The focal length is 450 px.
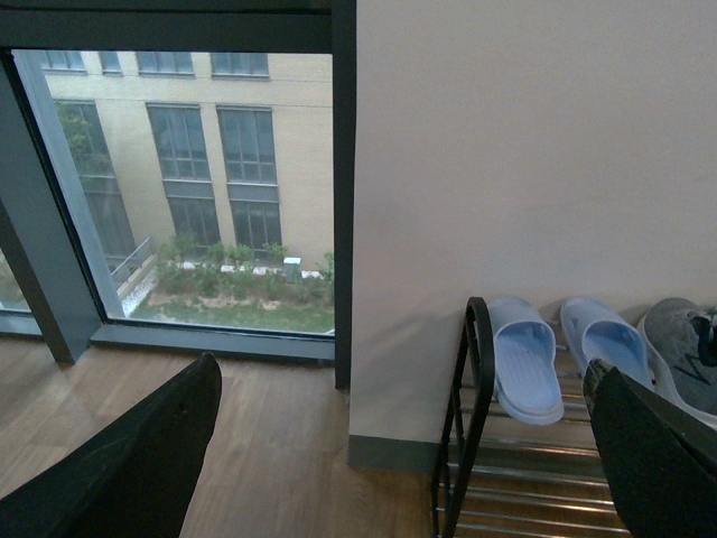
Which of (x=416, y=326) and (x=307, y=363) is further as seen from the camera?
(x=307, y=363)

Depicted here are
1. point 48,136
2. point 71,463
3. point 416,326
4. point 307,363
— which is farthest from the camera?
point 307,363

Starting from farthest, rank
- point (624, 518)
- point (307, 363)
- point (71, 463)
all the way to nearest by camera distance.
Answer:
point (307, 363) → point (624, 518) → point (71, 463)

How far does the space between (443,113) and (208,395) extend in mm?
512

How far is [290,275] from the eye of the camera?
1154mm

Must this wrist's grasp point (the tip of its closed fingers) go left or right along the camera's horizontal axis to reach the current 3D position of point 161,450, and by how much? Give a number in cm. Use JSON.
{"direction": "left", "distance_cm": 4.2}

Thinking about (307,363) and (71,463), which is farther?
(307,363)

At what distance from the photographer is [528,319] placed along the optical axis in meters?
0.606

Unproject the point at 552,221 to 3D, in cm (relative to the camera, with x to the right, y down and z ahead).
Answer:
(25.6, -7.1, 58.5)

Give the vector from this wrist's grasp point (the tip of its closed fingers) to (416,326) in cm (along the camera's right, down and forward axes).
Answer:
(8.3, 6.0, 60.5)

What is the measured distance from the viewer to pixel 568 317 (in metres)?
0.625

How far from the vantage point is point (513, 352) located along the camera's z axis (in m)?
0.609

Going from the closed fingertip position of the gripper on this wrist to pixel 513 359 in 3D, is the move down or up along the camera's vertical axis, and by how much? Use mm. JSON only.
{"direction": "down", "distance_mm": 92}

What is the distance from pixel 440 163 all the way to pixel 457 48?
0.132 meters

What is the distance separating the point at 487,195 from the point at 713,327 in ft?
1.071

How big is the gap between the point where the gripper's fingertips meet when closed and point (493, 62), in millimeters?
496

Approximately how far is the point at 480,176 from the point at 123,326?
4.033 ft

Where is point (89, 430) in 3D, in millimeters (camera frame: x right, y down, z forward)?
(-691, 400, 1137)

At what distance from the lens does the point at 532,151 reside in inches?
21.45

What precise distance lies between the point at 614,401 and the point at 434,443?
2.725 feet

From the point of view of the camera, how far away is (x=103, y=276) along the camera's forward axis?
129.1cm

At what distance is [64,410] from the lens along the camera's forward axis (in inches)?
46.78

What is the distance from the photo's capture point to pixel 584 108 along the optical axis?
1.673 ft

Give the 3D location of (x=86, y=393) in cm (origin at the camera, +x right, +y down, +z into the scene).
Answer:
(-76.0, 33.3, 124.1)

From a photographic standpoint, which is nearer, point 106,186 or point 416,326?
point 416,326

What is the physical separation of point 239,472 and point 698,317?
3.114 feet

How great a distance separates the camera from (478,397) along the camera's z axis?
1.791ft
